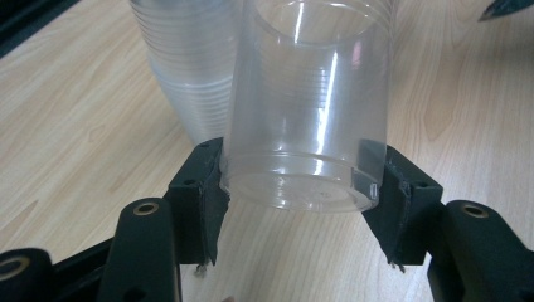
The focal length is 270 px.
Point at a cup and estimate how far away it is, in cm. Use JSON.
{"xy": [302, 160], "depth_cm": 7.1}
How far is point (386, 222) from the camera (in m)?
0.08
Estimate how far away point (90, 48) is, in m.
0.33
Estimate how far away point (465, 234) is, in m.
0.06
